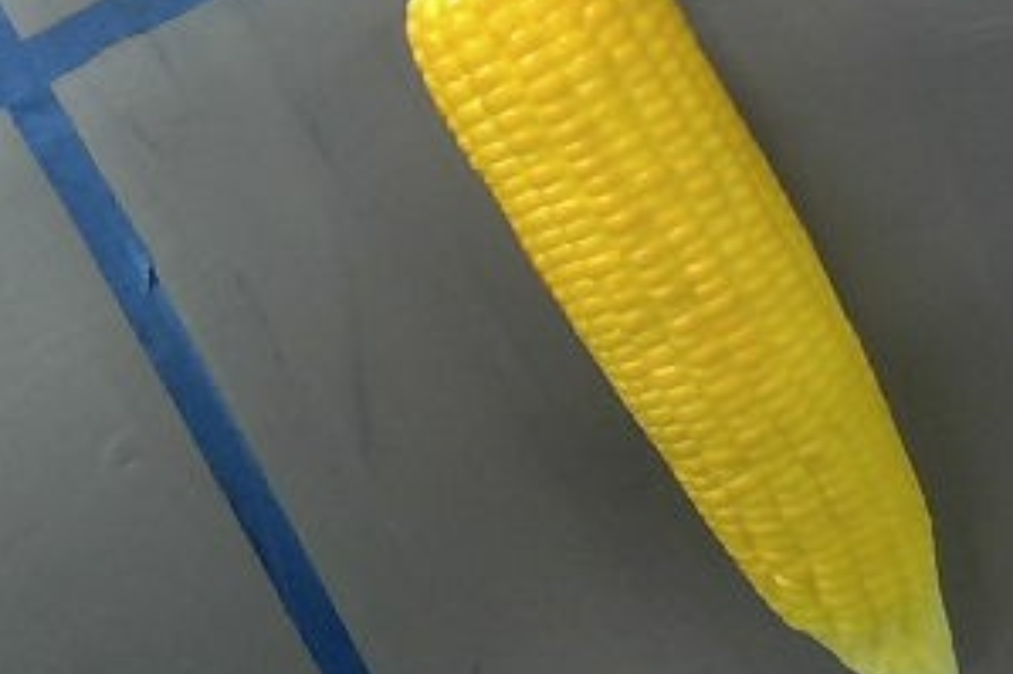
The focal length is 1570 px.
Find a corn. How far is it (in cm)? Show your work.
Location: (570, 79)
Edge pixels: (612, 385), (818, 267)
Size in pixels = √((818 - 612)² + (385 - 267)²) = 237 px
Real size ≈ 4.7 cm
Distance from the camera = focal length × real size / size in pixels = 1570 × 4.7 / 237 = 31.1 cm
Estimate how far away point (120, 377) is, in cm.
34.5
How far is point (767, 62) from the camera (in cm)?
33.7
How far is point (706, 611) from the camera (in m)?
0.356
